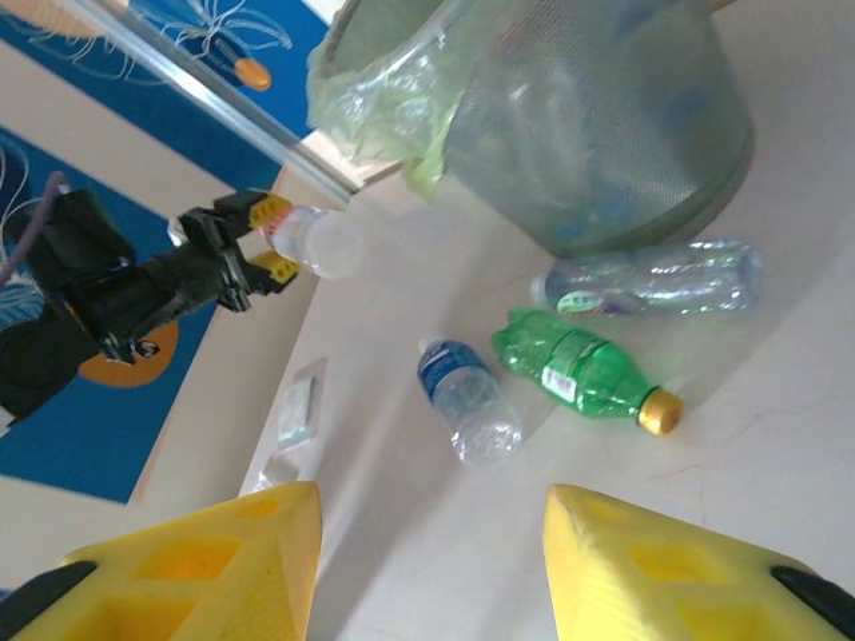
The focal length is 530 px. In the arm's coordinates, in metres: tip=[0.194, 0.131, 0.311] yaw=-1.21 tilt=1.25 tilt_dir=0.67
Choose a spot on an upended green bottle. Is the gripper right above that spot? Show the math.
Upended green bottle: pixel (575, 363)
Spot straight below the gripper: below the image
Offset right in the image ≈ -0.082 m
Offset up in the image ≈ 0.186 m
Image right, in the arm's axes = (cos(yaw), sin(yaw)) = (cos(-1.21), sin(-1.21)) = (0.353, -0.936)
Image up, in the arm's axes = (-sin(yaw), cos(yaw)) = (0.936, 0.353)
Move = offset right × image right + offset up × image up = -0.082 × (0.353, -0.936) + 0.186 × (0.936, 0.353) = (0.145, 0.142) m
Goal = tip + move = (0.194, 0.131) + (0.145, 0.142) = (0.339, 0.273) m
Length of the move = √(0.145² + 0.142²) = 0.203 m
Lined up (within 0.02 m)? 0.203 ≥ 0.02, so no
